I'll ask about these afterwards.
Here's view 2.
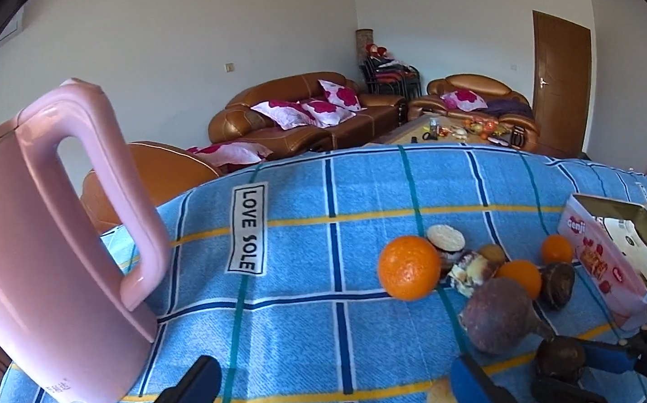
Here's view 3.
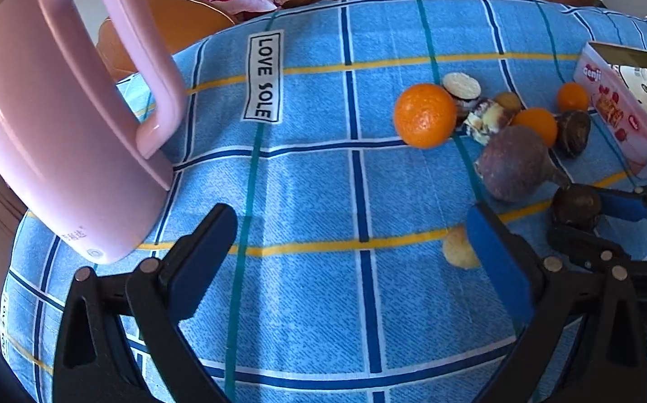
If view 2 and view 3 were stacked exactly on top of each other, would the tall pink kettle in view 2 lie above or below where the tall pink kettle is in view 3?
below
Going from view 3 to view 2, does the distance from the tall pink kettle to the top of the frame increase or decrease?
increase
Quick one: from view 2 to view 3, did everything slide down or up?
up
